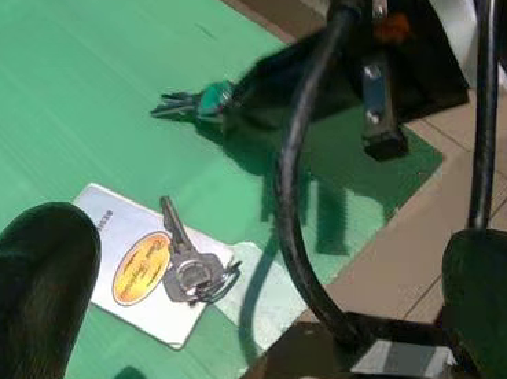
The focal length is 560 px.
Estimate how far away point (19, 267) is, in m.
0.073
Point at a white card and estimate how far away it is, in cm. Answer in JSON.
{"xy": [144, 264], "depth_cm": 25.0}
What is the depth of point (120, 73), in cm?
31.4
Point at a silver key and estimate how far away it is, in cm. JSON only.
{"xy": [180, 256], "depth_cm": 25.1}
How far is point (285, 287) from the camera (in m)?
0.248
